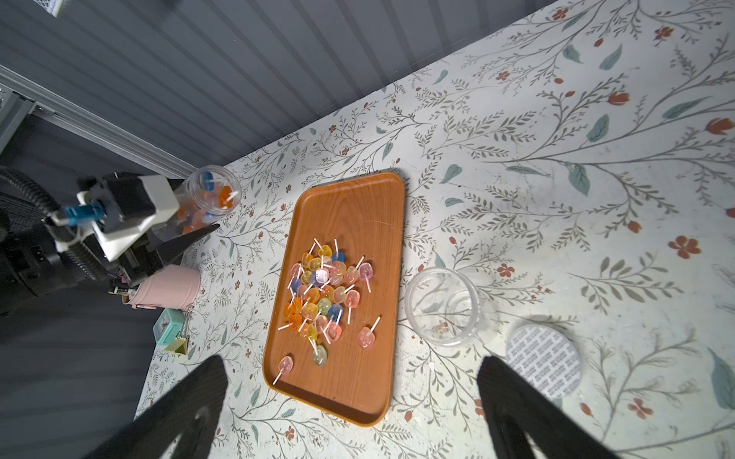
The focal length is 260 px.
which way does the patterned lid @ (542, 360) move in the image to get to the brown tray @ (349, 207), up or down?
up
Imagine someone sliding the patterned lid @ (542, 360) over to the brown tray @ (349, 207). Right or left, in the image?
left
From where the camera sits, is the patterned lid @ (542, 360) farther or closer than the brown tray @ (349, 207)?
closer
